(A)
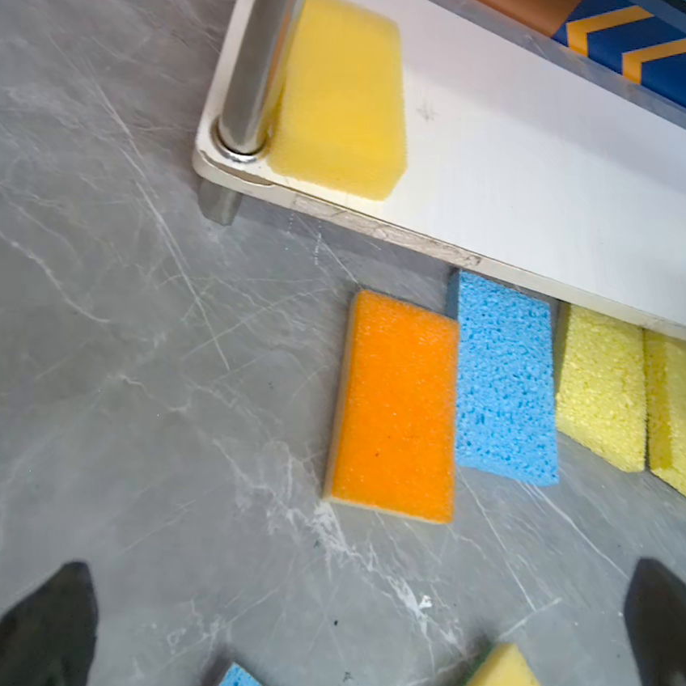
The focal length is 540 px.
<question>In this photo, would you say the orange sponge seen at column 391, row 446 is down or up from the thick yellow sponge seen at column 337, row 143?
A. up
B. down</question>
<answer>B. down</answer>
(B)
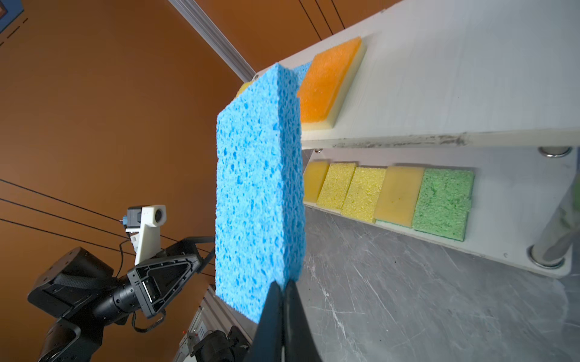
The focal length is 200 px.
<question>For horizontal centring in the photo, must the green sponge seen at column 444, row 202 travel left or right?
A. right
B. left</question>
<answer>B. left</answer>
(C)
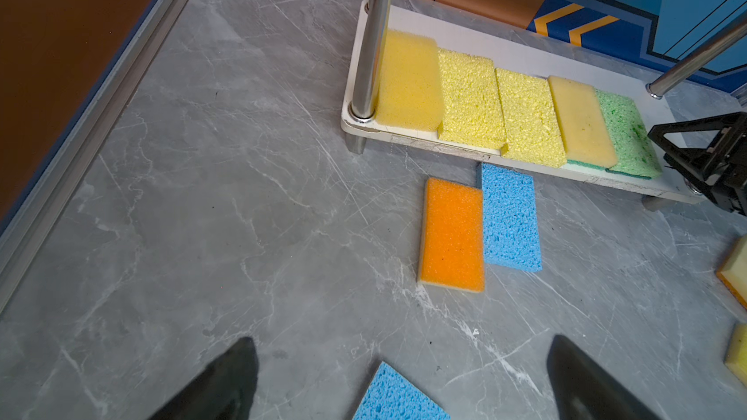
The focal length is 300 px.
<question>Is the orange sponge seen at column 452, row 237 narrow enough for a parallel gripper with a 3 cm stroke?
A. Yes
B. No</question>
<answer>B. No</answer>
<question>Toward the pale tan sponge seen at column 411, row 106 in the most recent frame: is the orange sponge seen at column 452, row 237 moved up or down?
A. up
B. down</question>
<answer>A. up</answer>
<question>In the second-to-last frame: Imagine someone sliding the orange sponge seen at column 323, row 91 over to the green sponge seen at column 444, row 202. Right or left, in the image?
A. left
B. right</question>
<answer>B. right</answer>
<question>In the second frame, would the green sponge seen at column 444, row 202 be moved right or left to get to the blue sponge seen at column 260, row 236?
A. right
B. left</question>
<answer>B. left</answer>
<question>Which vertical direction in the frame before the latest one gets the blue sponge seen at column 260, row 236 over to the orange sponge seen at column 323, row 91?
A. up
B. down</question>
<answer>A. up</answer>
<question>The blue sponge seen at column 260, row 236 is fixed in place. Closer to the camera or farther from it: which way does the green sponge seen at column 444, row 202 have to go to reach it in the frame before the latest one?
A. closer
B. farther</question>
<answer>A. closer</answer>
